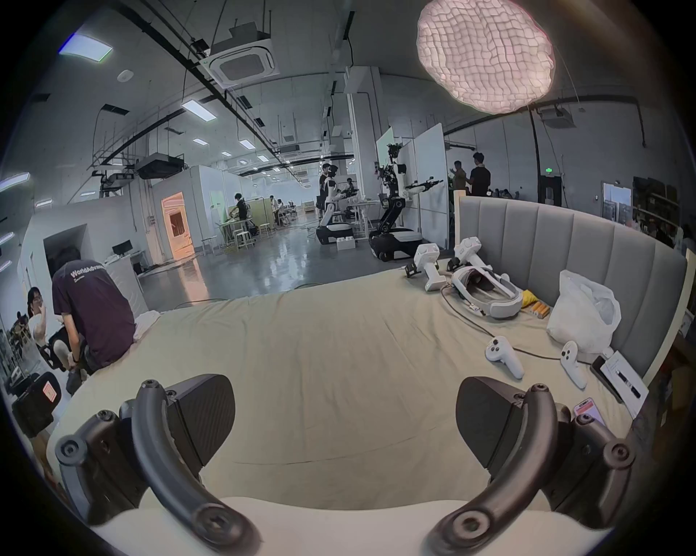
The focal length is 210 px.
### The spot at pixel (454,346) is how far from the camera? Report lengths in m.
Approximately 0.486m.

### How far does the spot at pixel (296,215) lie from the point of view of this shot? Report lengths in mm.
Approximately 6428mm.

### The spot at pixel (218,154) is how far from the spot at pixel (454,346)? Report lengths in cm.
Approximately 837.4cm.

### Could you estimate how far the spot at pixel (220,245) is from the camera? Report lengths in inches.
Approximately 225.1in.

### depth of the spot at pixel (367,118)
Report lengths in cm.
Approximately 474.9cm.

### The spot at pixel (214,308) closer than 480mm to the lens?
No.

